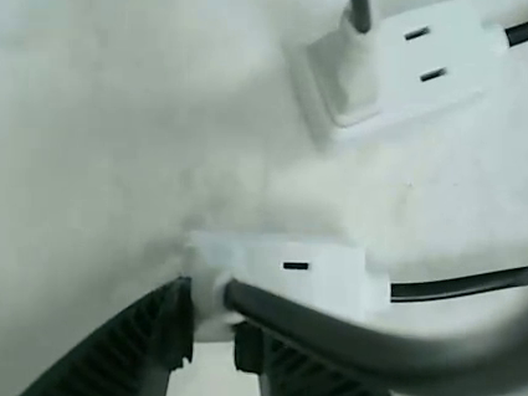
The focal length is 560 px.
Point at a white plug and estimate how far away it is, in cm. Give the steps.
Position in the image: (430, 58)
Endpoints: (300, 96), (495, 25)
Span in the image = √((495 - 300)² + (96 - 25)²) = 208 px
Actual span ≈ 5.9 cm
Depth = focal length · actual span / span in the image = 560 · 5.9 / 208 = 15.9 cm
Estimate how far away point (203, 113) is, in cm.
16.8
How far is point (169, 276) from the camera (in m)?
0.16
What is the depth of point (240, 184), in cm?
16.6
